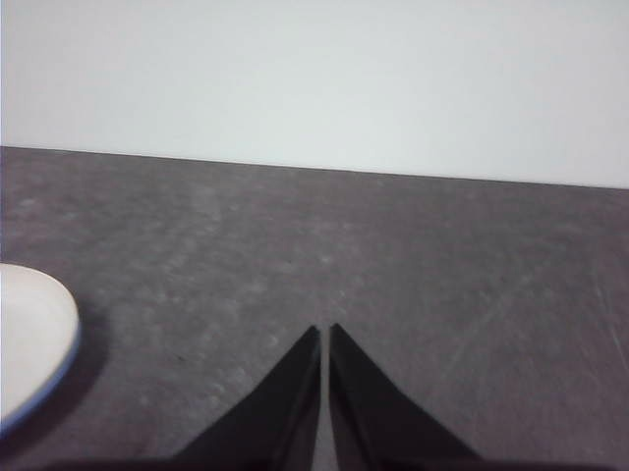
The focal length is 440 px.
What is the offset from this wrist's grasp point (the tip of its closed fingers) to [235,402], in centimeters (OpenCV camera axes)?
(-6.3, 9.2, 19.6)

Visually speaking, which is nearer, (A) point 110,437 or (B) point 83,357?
(A) point 110,437

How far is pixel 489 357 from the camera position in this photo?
367 millimetres

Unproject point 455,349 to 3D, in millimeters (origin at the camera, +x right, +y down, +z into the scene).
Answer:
(112, 98, 374)

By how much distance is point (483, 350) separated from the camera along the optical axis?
37.4 cm

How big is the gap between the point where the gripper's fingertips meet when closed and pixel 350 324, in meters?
0.282

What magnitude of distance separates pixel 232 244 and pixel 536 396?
0.339m

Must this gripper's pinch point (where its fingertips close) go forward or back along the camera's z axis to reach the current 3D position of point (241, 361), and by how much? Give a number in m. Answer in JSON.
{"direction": "forward", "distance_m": 0.231}

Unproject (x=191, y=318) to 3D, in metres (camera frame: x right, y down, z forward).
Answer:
(-0.118, 0.076, 0.399)

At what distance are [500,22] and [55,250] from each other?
2.068 ft

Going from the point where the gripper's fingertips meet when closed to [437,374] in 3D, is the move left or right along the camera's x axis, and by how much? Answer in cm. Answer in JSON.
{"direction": "right", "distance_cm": 9.0}

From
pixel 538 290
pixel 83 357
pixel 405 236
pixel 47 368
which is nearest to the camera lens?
pixel 47 368

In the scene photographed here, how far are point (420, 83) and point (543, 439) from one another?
0.506m

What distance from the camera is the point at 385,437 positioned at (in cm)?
7.1

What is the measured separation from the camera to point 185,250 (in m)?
0.500

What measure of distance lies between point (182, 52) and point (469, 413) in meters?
0.623

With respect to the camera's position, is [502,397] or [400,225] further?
[400,225]

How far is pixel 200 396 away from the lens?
1.062ft

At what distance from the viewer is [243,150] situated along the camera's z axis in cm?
73.5

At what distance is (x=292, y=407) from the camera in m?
0.080

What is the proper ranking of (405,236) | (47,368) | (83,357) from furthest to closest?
(405,236)
(83,357)
(47,368)

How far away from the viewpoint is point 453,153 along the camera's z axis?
2.293ft

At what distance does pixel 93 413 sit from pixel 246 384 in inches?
4.12

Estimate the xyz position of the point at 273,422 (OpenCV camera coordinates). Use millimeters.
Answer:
(-8, 32, 76)

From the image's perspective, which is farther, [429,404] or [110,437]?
[429,404]

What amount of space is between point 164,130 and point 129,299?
40.0 cm

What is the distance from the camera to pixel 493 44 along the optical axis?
621mm
